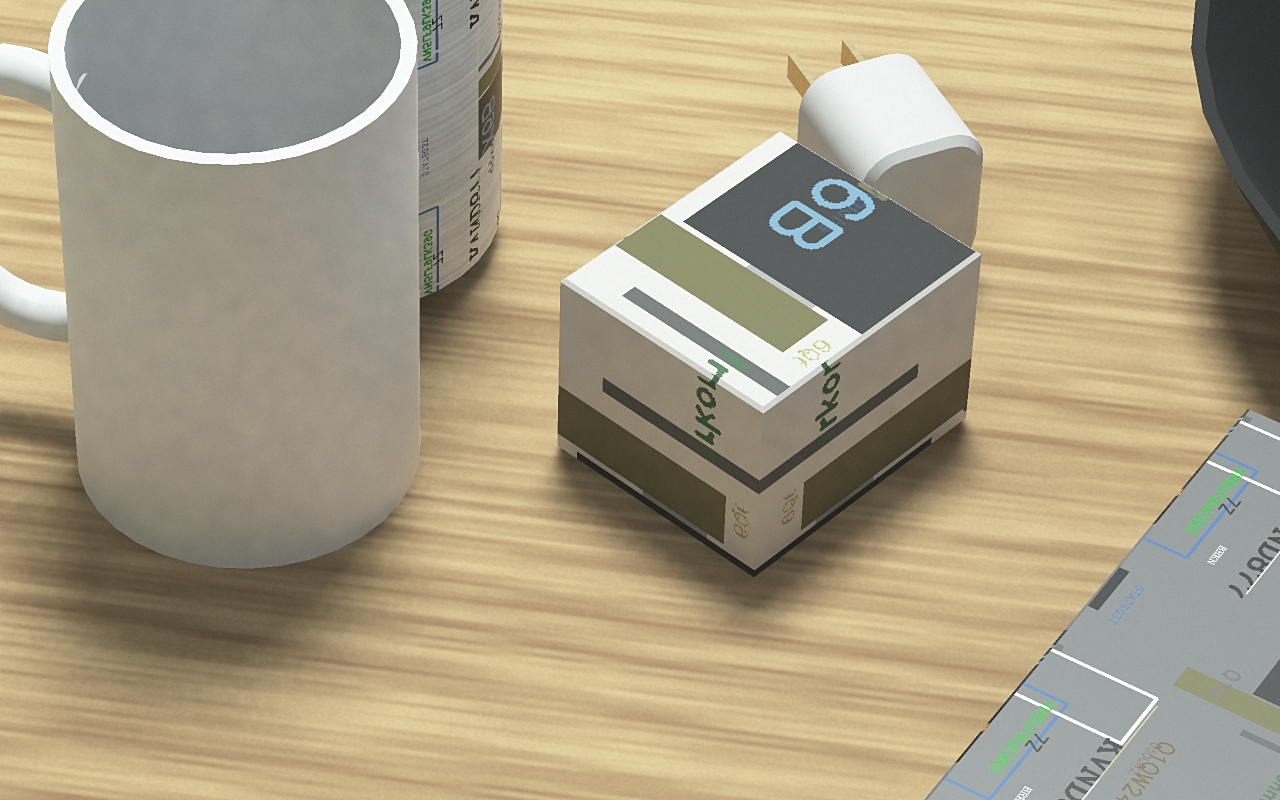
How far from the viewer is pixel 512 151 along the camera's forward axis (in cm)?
108.0

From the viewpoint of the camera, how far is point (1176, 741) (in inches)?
34.57

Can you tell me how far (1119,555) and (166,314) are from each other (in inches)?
7.75

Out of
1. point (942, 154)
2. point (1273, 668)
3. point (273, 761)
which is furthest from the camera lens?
point (942, 154)

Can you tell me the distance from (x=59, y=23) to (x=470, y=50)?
0.316 ft

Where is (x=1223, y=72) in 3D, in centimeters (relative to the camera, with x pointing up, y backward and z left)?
(6.8, -104.7, -12.2)

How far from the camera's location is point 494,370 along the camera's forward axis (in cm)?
103.0

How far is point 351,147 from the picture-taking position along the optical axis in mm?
924

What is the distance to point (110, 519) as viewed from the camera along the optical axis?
3.259ft

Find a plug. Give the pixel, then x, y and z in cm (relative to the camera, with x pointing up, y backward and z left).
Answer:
[893, 136], at (5.4, -102.8, -5.2)

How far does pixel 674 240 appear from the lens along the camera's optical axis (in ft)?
3.251

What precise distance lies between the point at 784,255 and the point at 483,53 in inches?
2.99

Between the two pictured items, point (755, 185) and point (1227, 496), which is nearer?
point (1227, 496)

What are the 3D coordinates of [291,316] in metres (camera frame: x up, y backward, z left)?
(0.016, -0.943, 0.066)

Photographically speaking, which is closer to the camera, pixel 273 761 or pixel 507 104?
pixel 273 761

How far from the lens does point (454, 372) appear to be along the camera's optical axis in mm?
1029

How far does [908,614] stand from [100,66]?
0.622 feet

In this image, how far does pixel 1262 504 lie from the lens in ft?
3.025
